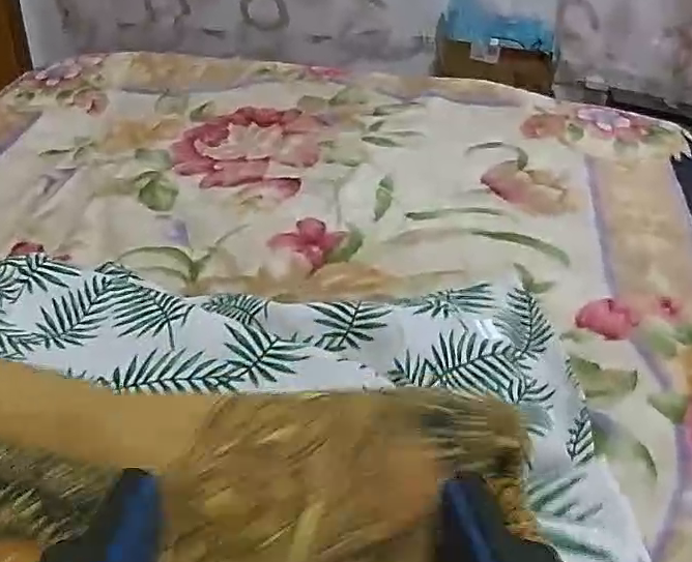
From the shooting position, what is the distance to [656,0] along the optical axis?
160.2cm

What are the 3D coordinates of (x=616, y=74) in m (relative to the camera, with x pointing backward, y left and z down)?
(-1.749, -0.801, -0.612)

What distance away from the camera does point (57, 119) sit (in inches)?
39.67

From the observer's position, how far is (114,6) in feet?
6.332

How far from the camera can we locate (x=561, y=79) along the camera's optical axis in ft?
5.901

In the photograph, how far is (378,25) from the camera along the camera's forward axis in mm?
1828

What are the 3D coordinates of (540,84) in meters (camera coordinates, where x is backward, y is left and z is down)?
(-1.616, -0.512, -0.517)

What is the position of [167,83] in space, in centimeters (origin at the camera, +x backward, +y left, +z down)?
(-112.3, 31.9, -36.2)

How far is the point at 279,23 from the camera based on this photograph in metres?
1.878

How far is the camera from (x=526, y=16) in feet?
5.644

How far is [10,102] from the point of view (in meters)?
1.071

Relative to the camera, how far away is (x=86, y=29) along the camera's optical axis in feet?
6.527
